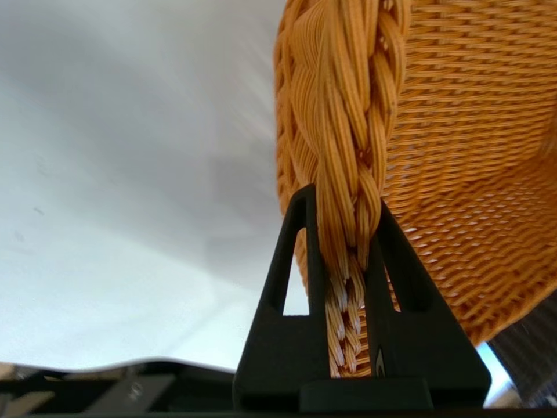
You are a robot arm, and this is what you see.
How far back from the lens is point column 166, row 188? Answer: 20.3 centimeters.
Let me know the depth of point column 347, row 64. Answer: 8.1 centimeters.
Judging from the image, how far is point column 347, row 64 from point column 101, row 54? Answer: Looks like 12.1 centimeters.
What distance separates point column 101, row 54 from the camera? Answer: Looks like 15.9 centimeters.
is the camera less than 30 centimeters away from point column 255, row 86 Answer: Yes.
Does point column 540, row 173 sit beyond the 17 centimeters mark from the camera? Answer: Yes.
